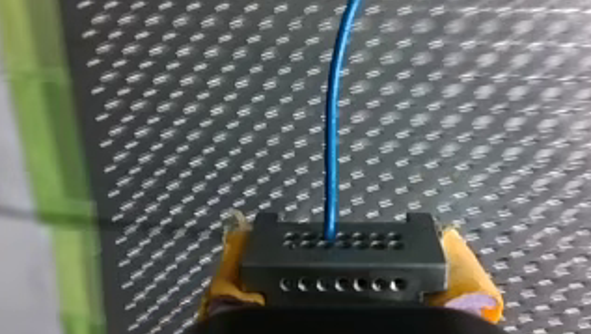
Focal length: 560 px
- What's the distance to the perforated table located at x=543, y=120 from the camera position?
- 34.7 cm
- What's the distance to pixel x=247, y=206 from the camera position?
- 41.8 cm
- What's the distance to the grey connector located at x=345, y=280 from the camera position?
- 10.9 cm
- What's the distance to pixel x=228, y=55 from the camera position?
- 38.4 cm
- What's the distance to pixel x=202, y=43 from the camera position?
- 38.7 cm
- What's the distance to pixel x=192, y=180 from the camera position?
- 42.2 cm
